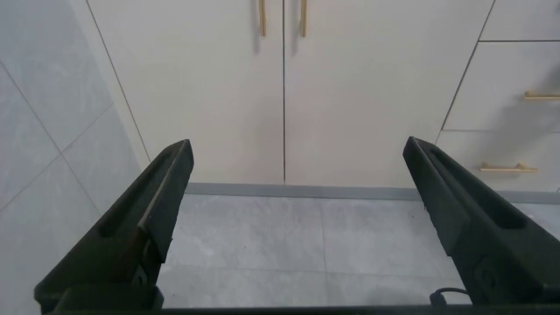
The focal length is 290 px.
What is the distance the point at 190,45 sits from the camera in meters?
0.615

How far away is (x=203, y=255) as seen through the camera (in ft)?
2.720

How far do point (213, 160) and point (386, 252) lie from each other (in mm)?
577

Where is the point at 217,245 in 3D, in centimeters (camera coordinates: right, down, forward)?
(-18.8, 25.6, 85.7)

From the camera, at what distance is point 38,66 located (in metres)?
0.485

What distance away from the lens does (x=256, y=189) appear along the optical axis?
99.7 cm

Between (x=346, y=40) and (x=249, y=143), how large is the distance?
36.4cm

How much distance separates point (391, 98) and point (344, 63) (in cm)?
15.4

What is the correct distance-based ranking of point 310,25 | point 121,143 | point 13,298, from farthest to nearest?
point 121,143, point 310,25, point 13,298

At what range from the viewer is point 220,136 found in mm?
777

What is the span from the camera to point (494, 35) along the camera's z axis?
58.6cm

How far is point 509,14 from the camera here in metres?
0.560

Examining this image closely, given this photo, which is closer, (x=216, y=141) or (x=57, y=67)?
(x=57, y=67)

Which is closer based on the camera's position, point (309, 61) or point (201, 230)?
point (309, 61)

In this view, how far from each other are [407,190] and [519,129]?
1.146 feet

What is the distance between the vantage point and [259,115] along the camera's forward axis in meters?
0.732

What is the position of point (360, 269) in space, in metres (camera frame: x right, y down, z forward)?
(0.226, 0.306, 0.792)

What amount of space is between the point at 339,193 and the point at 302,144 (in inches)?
11.81

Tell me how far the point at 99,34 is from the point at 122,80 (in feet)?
0.345

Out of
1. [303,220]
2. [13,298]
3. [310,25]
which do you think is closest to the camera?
[13,298]

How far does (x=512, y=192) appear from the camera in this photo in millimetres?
908

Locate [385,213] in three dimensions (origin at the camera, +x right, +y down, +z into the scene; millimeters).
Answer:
(355, 175, 947)

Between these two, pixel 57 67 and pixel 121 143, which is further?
pixel 121 143
